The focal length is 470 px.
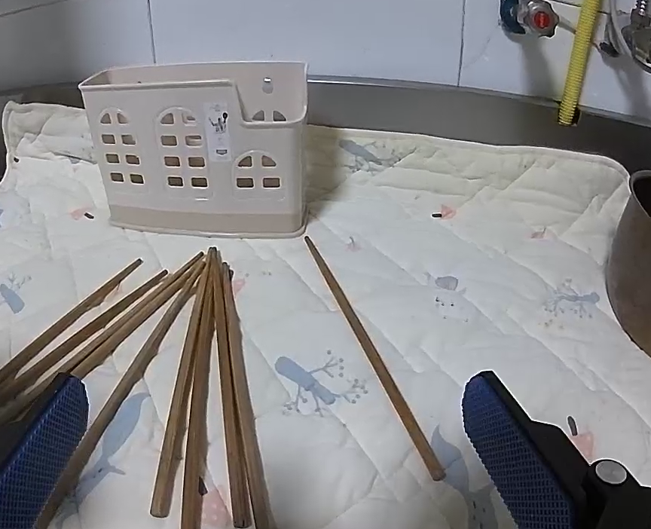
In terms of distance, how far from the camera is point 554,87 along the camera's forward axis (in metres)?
0.425

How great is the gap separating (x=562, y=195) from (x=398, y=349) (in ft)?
0.897

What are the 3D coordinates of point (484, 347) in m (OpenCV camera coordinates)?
(0.110, 0.057, 0.305)

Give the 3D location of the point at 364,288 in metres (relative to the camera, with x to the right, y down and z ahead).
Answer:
(0.030, 0.018, 0.354)

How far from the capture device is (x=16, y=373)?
10.26 inches

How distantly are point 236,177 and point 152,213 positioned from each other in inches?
3.65

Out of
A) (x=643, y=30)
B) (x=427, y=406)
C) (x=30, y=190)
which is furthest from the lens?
(x=30, y=190)

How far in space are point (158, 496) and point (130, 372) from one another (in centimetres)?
9.2

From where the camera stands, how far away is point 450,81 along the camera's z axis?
441 millimetres

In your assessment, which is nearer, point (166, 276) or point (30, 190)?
point (166, 276)

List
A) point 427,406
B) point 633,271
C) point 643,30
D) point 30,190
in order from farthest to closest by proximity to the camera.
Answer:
point 30,190
point 643,30
point 633,271
point 427,406

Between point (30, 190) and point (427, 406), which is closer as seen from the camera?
point (427, 406)

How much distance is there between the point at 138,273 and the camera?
359mm

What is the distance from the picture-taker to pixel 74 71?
467 millimetres

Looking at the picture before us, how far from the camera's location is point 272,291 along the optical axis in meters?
0.347

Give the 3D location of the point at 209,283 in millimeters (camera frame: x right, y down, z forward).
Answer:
(-88, 15, 345)

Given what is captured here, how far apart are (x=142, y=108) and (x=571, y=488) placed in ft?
1.212

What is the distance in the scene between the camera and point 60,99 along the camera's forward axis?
45.8 centimetres

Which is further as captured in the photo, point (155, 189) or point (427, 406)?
point (155, 189)

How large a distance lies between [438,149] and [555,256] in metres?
0.157

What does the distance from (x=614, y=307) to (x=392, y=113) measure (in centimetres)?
27.9

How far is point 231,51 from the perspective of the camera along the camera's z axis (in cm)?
44.6

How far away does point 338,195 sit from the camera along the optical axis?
46.3 cm
